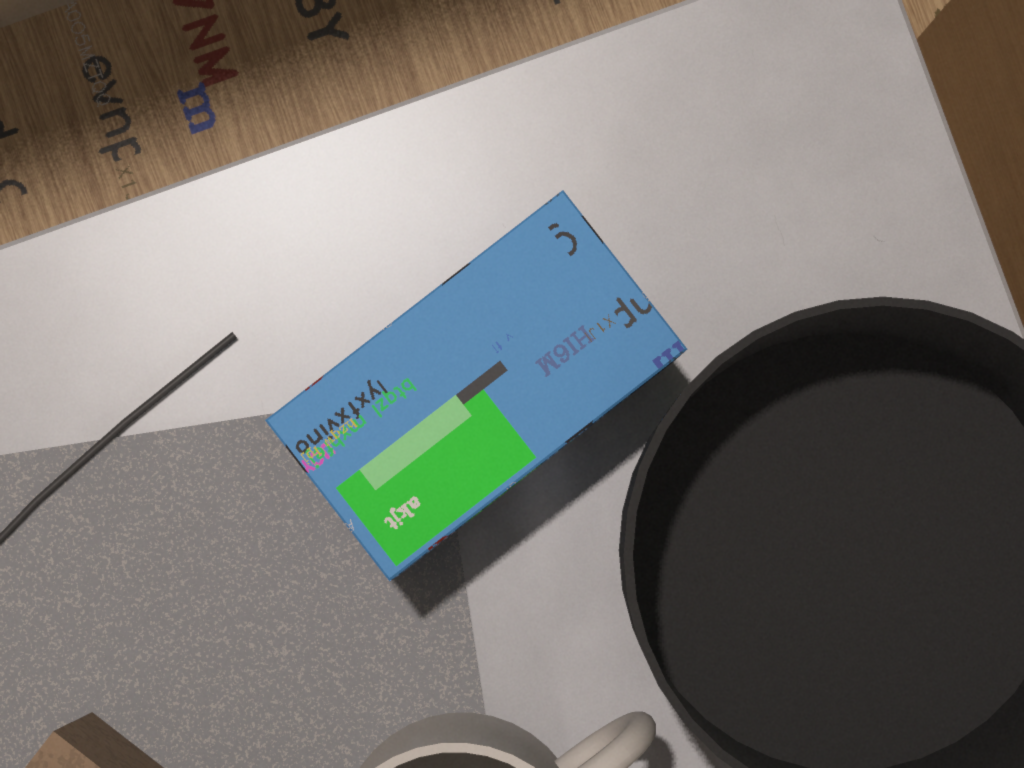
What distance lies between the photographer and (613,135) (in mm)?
895

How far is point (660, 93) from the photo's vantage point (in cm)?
89.6

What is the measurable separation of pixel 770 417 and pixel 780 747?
12.0cm

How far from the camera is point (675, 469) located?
885 millimetres

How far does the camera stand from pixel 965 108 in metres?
1.269

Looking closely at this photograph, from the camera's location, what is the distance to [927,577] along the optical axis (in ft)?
2.896

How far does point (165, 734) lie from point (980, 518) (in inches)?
12.07

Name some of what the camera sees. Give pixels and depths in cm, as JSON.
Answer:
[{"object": "box", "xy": [476, 385], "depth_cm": 81.5}]

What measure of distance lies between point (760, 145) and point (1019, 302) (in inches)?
17.69

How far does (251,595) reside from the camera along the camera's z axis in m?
0.885

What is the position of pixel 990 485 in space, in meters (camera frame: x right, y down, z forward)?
(0.174, 0.037, 0.884)

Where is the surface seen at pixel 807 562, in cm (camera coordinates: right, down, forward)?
(10.7, 6.5, 88.3)

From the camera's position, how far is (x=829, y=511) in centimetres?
88.4

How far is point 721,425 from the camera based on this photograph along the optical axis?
34.86 inches

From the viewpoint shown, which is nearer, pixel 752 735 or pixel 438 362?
pixel 438 362

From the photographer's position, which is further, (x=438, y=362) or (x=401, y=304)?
(x=401, y=304)

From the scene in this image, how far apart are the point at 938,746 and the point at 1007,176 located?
1.431ft
